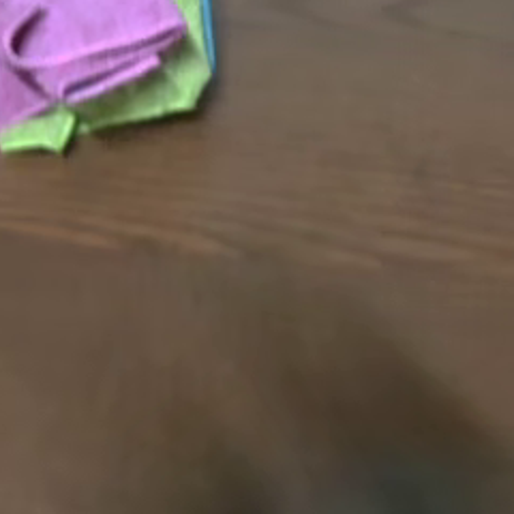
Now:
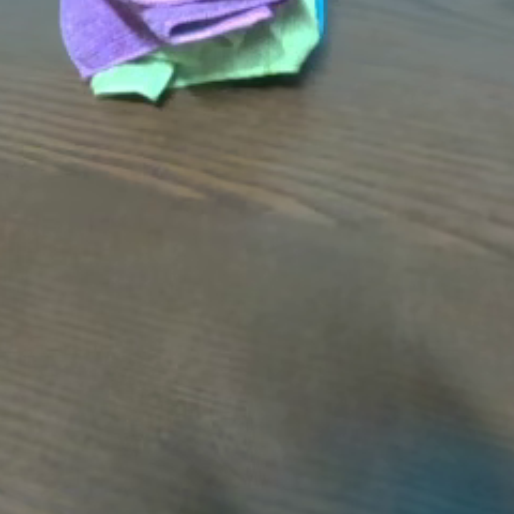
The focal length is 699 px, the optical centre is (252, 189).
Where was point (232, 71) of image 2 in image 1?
[132, 113]
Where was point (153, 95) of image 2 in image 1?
[58, 146]
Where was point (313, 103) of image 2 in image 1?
[212, 134]
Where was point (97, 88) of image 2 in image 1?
[3, 144]
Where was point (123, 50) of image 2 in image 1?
[23, 106]
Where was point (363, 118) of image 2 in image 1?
[260, 145]
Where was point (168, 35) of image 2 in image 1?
[62, 94]
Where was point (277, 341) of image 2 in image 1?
[196, 377]
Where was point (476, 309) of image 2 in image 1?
[373, 320]
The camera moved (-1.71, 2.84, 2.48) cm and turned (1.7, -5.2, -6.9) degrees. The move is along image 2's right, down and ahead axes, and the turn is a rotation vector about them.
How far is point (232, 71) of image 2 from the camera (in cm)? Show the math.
Same point in image 1: (132, 113)
Lens distortion: small
Corrected for the turn = (132, 113) rotated by (-1.7, 5.2, 6.9) degrees = (205, 125)
Shift in y = 125 − 71 = 54 px
Pixels from centre = 125 − 189 = -64 px
Depth = (focal length × move down − pixels from centre × move ahead) / shift = (699 × 2.84 − (-64) × 2.48) / 54 = (1985.16 − (-158.72)) / 54 = 2143.88 / 54 = 39.7 cm
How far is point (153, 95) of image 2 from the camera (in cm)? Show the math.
Same point in image 1: (58, 146)
Lens distortion: small
Corrected for the turn = (58, 146) rotated by (-1.7, 5.2, 6.9) degrees = (130, 149)
Shift in y = 149 − 95 = 54 px
Pixels from centre = 149 − 189 = -40 px
Depth = (focal length × move down − pixels from centre × move ahead) / shift = (699 × 2.84 − (-40) × 2.48) / 54 = (1985.16 − (-99.2)) / 54 = 2084.36 / 54 = 38.6 cm
